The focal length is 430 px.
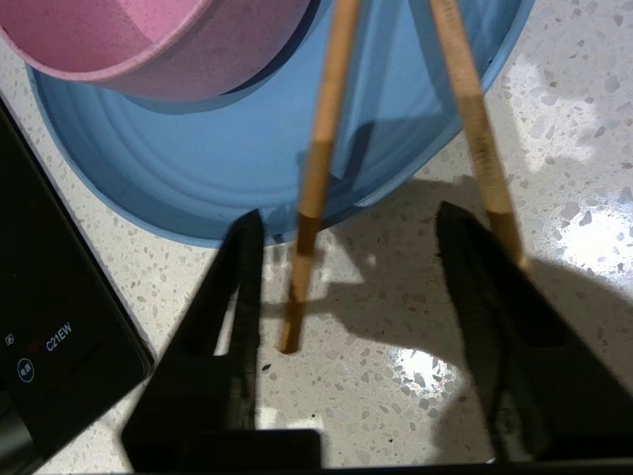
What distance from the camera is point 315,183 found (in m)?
0.140

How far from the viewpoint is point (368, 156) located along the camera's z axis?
155mm

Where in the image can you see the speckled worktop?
(612, 99)

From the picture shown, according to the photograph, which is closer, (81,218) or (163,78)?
(163,78)

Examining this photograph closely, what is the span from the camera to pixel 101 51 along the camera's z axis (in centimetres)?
17.2

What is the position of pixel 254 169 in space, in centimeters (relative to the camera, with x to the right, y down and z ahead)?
(-2.5, -2.7, 17.3)

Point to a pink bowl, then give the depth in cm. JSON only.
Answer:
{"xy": [132, 33], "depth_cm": 18.7}

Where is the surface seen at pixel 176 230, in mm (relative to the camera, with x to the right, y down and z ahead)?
(-53, -2, 163)

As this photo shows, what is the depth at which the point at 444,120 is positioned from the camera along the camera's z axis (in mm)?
136

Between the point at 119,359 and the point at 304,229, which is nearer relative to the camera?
the point at 304,229

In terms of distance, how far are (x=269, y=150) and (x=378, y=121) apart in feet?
0.147

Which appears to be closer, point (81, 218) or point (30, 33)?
point (30, 33)

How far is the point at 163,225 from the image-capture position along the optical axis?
0.164 meters

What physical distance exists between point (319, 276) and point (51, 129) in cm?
12.4

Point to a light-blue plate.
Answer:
[210, 165]

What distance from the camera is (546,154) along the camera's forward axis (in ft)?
0.465

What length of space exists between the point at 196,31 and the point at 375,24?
68 millimetres

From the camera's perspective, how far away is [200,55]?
0.432ft

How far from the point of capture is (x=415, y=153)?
137mm

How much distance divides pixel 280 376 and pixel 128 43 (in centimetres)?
15.4
